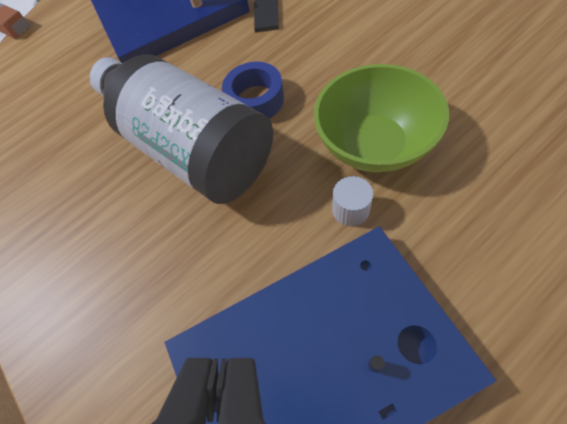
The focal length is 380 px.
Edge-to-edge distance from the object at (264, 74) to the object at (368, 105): 1.5in
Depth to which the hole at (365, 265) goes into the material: 0.2in
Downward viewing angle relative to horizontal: 62 deg
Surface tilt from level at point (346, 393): 0 deg
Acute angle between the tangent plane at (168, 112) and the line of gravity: 70 deg
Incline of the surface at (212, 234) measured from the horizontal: 0 deg
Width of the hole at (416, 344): 0.8in
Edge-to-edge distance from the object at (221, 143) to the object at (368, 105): 1.1in
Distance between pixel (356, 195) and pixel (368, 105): 3.4in
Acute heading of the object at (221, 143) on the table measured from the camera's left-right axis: 38 deg
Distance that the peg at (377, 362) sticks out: 0.6in
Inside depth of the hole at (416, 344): 0.5in
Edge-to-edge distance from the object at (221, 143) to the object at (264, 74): 0.4in
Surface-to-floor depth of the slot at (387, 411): 0.2in
